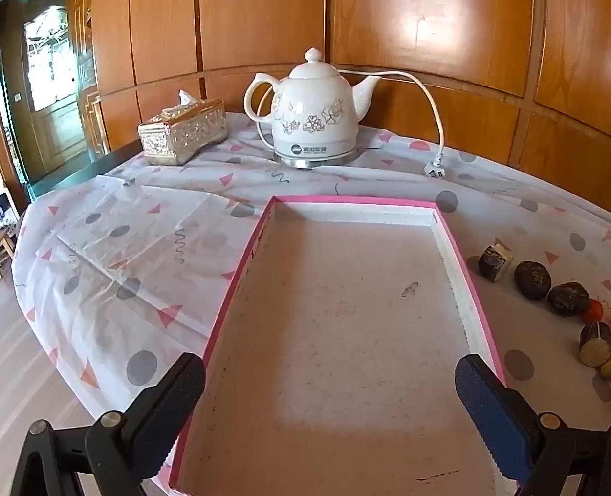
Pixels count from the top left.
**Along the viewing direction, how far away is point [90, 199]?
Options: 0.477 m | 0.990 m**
0.477 m

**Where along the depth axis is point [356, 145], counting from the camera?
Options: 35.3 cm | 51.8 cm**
51.8 cm

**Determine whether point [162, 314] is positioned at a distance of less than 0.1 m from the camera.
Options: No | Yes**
No

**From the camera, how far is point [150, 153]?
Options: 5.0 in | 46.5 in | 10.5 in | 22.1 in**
22.1 in

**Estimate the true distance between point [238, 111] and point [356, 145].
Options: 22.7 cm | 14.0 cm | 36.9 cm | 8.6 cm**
36.9 cm

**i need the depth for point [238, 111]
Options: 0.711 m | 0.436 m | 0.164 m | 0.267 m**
0.711 m

